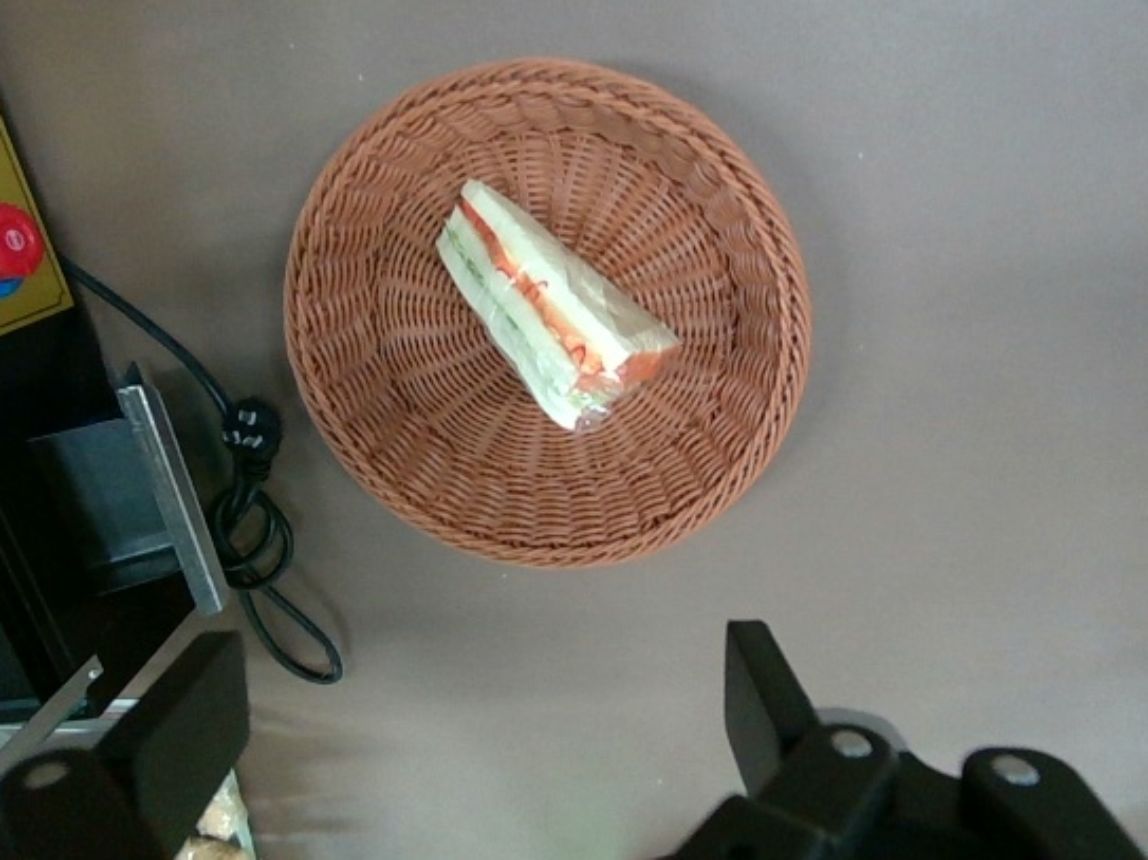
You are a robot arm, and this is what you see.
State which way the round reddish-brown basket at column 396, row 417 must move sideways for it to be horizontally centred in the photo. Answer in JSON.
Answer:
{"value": "right"}
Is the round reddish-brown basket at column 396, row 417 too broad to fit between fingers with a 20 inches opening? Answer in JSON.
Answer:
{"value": false}
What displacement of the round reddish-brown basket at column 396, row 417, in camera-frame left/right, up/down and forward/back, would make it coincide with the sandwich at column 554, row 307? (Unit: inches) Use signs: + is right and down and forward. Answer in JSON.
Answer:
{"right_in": 4.1, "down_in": -2.4, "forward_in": -4.5}
